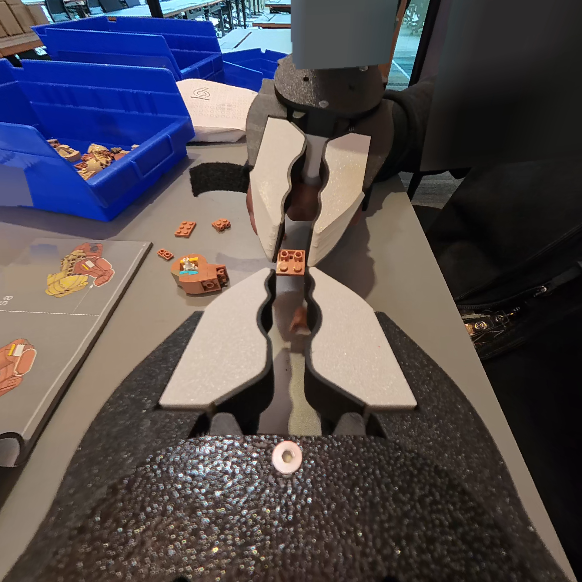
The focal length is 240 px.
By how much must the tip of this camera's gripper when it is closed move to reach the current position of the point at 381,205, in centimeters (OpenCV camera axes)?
(11.5, -9.7, 16.5)

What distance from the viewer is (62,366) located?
6.97 inches

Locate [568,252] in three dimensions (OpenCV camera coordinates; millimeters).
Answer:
(195, -27, 172)

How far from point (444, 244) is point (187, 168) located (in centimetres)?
37.1

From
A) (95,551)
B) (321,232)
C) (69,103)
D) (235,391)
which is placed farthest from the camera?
(69,103)

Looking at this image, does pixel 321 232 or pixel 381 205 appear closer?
pixel 321 232

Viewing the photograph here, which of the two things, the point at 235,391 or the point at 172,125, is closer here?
the point at 235,391

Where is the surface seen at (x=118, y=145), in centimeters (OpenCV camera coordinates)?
(-29.3, -24.7, 41.3)

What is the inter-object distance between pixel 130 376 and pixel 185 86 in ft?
1.792

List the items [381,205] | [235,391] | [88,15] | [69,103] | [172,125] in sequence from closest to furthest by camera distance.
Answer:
[235,391] < [381,205] < [172,125] < [69,103] < [88,15]

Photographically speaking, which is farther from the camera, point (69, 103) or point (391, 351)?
point (69, 103)

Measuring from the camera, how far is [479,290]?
236 millimetres

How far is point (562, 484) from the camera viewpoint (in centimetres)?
15.5

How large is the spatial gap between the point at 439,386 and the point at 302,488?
4.6 centimetres

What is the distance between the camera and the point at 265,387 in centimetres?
7.2

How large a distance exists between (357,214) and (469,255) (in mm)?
161

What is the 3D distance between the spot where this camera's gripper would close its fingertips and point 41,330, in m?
0.211

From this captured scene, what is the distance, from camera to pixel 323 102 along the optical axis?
156 mm

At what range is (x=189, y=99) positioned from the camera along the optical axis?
416 mm

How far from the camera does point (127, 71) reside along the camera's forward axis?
33.2 centimetres

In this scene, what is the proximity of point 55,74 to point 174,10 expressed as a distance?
416.3cm

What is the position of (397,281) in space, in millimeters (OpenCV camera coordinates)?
(101, -9, 232)

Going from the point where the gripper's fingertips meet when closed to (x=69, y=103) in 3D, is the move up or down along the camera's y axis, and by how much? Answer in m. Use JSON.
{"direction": "up", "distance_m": 0.283}

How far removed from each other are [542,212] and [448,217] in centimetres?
10.3

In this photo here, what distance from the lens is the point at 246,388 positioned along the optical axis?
0.067 m

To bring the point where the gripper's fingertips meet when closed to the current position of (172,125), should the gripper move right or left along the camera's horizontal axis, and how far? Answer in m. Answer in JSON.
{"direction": "left", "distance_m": 0.162}

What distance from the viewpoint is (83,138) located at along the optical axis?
421 millimetres
